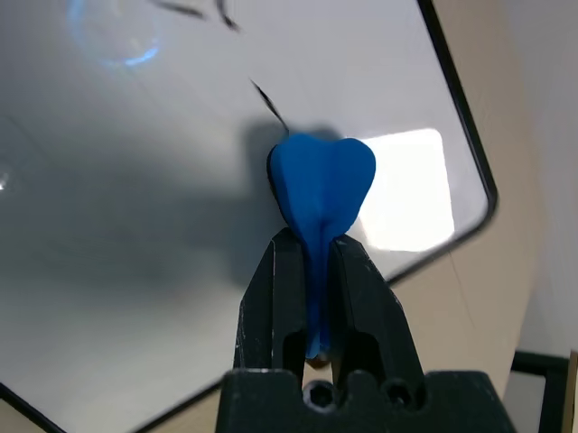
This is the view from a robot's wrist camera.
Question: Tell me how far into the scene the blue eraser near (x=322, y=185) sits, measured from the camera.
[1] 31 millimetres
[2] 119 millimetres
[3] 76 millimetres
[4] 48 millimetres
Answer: [2]

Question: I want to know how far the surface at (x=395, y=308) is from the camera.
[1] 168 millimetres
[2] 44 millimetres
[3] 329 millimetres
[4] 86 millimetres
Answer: [4]

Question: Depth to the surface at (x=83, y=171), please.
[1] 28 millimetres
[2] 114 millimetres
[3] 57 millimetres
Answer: [2]

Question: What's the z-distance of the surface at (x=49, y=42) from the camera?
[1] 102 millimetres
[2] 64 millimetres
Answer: [1]

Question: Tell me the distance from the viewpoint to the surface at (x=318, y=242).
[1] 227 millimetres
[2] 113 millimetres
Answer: [2]

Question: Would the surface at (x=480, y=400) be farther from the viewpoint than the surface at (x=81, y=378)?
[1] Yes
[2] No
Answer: [2]

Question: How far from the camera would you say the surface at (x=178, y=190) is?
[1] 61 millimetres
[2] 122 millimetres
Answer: [2]

